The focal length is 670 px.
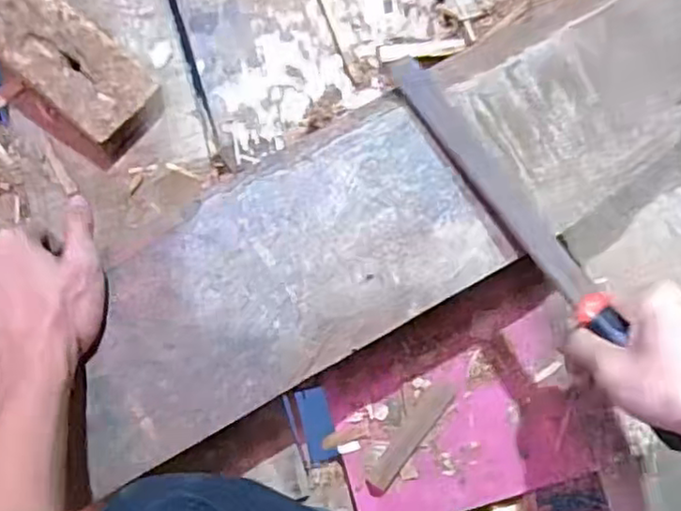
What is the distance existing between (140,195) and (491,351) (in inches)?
11.96

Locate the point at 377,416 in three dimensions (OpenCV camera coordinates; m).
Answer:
(0.028, 0.130, 0.518)

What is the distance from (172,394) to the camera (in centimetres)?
42.2

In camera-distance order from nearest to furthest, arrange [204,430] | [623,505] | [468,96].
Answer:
1. [204,430]
2. [468,96]
3. [623,505]

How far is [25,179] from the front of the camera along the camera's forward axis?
53.6 centimetres

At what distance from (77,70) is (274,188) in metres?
0.19

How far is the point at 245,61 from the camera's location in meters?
0.56

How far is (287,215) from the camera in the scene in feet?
1.47

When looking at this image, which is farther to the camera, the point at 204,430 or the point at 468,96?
the point at 468,96

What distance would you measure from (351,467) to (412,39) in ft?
1.13

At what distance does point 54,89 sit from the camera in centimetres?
50.1

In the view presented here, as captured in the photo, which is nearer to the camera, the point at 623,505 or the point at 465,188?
the point at 465,188

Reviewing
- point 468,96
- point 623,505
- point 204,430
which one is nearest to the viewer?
point 204,430

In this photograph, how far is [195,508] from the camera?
0.34m

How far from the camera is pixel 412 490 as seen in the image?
0.51 meters

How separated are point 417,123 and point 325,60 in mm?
136

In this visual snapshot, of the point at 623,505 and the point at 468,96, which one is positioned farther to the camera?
the point at 623,505

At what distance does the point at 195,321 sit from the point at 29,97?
0.26 meters

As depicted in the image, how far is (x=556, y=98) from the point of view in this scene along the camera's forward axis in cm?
47.4

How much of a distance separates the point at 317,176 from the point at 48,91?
0.22 meters

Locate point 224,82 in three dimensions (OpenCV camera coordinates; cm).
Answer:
(-9.6, -13.6, 55.4)

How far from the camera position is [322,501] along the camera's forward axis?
51.0cm

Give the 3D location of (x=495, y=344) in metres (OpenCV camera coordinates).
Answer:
(0.120, 0.073, 0.528)
